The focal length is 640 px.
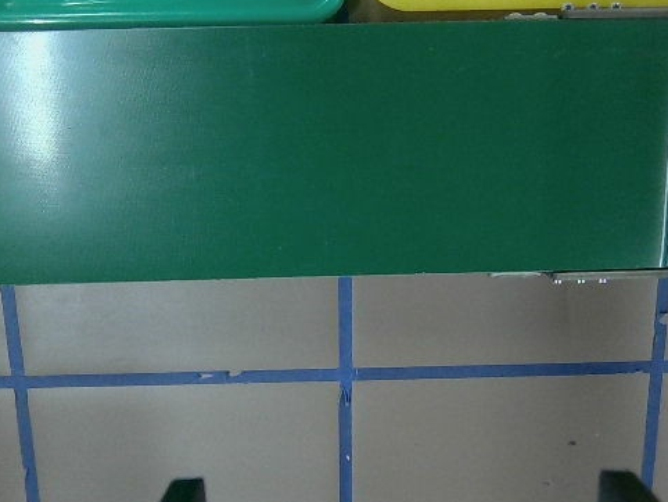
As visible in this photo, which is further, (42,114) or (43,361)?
(43,361)

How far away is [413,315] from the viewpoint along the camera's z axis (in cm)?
48.1

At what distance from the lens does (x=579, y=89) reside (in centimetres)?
38.0

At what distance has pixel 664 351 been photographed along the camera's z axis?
1.597 feet

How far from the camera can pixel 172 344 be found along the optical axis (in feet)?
1.594

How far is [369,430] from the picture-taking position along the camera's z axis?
0.499 metres

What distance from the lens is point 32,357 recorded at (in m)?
0.488

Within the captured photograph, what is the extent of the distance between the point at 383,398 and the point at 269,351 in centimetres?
9.5

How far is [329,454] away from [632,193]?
0.292 m

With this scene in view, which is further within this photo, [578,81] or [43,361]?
[43,361]

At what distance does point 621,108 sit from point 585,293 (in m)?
0.151

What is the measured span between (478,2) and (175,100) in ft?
0.653

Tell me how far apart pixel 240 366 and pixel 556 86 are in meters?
0.295

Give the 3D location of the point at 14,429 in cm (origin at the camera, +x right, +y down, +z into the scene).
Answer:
(-24.6, 13.7, 50.0)

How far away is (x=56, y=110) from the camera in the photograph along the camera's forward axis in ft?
1.267

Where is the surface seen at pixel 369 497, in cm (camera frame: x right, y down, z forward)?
(2.8, 19.6, 51.1)

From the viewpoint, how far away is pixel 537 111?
38.3 centimetres

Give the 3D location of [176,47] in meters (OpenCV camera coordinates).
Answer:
(-0.091, -0.118, 0.379)

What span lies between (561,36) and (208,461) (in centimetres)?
39.3

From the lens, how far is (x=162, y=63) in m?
0.381

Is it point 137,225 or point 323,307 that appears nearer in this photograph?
point 137,225
